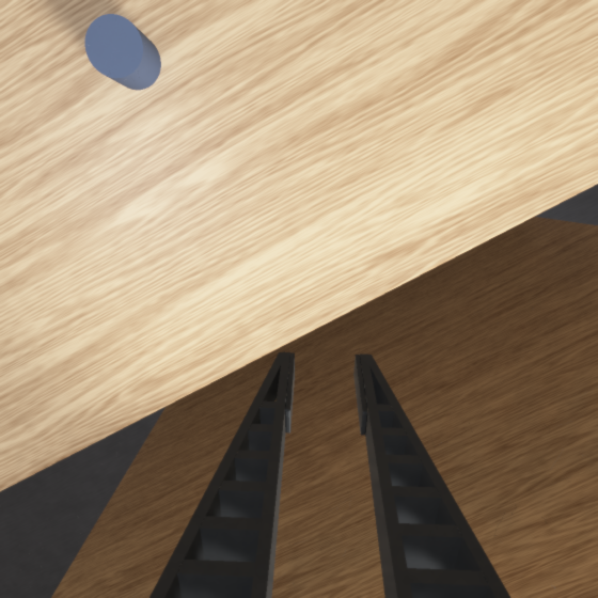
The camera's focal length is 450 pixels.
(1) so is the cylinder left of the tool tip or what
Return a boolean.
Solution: True
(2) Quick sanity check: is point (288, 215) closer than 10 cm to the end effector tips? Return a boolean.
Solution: False
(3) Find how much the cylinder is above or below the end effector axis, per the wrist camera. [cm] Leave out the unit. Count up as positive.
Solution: +10.0
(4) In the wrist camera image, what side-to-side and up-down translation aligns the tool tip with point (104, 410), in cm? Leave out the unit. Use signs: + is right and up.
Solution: [-17.3, -15.5]
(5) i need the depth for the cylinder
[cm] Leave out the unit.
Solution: 26.5
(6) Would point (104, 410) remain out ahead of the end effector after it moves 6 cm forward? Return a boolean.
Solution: True
